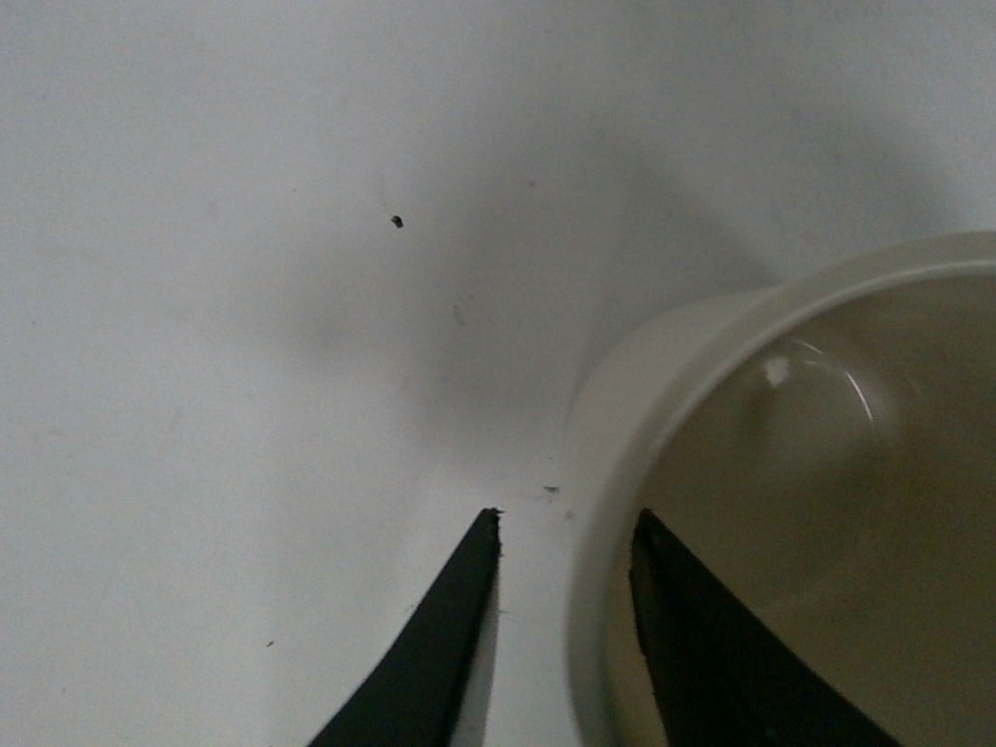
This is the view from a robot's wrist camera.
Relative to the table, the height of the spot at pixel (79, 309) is 0 centimetres.
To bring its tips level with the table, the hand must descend 5 centimetres.
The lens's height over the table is 15 centimetres.
